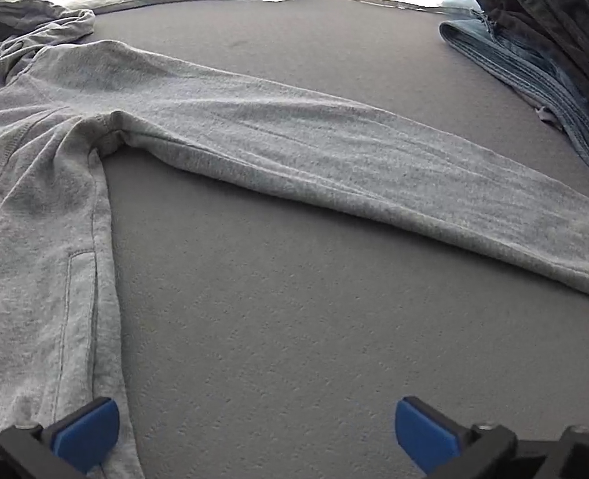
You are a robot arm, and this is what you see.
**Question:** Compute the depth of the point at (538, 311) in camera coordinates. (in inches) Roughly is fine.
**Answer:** 8 in or so.

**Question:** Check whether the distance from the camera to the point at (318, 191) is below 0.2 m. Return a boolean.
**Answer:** false

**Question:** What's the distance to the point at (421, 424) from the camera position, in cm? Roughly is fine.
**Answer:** Maybe 11 cm.

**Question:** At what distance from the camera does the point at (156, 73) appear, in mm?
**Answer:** 336 mm, roughly.

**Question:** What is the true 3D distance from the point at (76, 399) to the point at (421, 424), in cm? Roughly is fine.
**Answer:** Somewhere around 13 cm.

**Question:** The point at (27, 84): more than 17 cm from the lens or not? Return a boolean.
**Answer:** true

